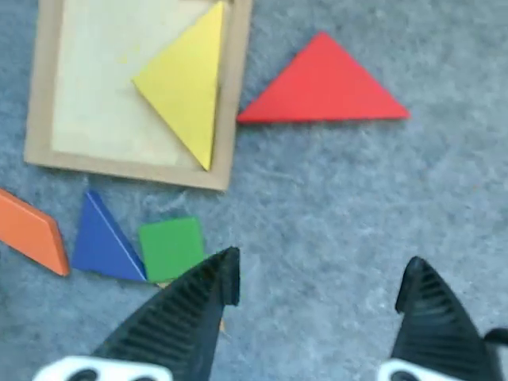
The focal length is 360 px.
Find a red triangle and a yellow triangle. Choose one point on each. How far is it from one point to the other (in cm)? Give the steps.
Red triangle: at (323, 86), depth: about 19.9 cm
Yellow triangle: at (178, 79), depth: about 20.2 cm
Difference in the image plane: about 8.1 cm
Depth difference = 20.2 - 19.9 = 0.3 cm
Straight-line distance = sqrt(difference in the image plane^2 + depth difference^2) = sqrt(8.1^2 + 0.3^2) = 8.1 cm
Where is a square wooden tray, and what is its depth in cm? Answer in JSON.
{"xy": [90, 123], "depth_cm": 21.4}
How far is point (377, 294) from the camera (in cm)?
21.0
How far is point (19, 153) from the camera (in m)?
0.22
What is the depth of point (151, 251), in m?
0.21
